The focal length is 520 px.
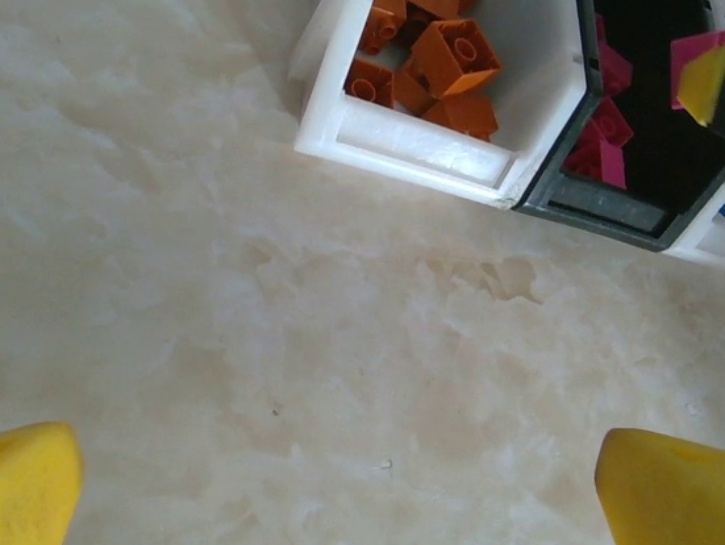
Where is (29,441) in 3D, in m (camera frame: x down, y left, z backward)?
(0.027, 0.053, -0.079)

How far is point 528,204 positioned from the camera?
272mm

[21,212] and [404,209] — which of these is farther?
[404,209]

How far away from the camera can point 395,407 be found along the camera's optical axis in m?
0.24

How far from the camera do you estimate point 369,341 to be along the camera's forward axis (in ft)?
0.81

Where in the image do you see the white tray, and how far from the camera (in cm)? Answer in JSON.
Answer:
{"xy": [396, 148], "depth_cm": 23.5}

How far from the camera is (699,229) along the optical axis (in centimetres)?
31.8

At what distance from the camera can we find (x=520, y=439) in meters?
0.27

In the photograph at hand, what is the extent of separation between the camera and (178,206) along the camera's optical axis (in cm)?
21.8

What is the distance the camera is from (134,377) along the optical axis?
194 mm

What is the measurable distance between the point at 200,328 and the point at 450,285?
0.433ft

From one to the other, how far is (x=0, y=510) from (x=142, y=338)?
132 mm

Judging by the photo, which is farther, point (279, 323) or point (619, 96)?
point (619, 96)

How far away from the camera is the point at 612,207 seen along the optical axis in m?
0.30

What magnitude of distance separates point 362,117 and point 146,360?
0.438 ft

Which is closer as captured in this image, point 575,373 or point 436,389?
point 436,389

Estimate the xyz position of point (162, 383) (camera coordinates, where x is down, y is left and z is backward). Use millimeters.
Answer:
(43, 78, -198)

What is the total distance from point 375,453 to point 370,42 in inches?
8.11
